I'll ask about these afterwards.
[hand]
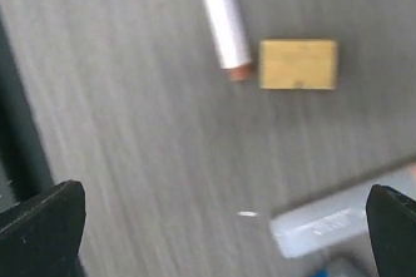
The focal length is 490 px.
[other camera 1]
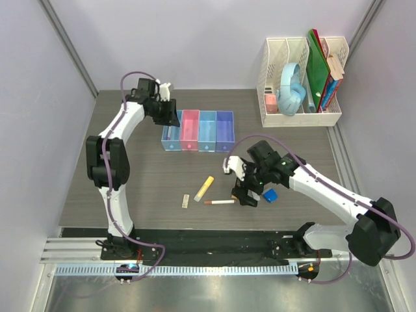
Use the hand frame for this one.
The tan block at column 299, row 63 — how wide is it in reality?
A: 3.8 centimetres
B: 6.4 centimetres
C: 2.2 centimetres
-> C: 2.2 centimetres
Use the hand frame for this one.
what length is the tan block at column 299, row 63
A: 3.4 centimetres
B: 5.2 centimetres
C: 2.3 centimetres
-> A: 3.4 centimetres
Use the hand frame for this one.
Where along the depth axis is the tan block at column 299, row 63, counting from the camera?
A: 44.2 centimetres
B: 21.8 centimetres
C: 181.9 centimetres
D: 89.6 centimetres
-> B: 21.8 centimetres
